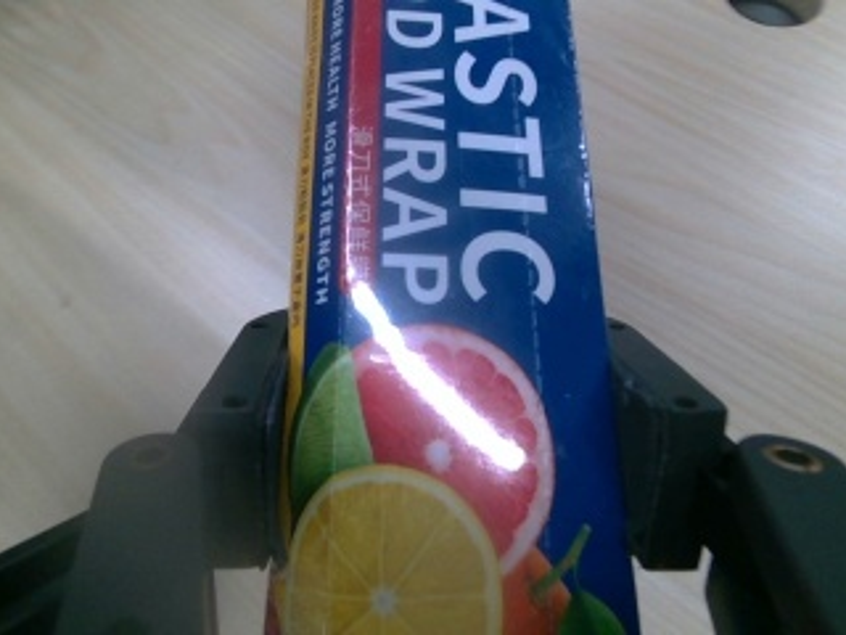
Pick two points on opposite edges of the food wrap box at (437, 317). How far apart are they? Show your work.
Actual size ≈ 3.9 cm
Edge pixels: (292, 317), (604, 317)
Size in the image = 604 - 292 = 312 px
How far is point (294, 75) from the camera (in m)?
0.304
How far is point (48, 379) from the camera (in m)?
0.239
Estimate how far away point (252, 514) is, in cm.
7.0
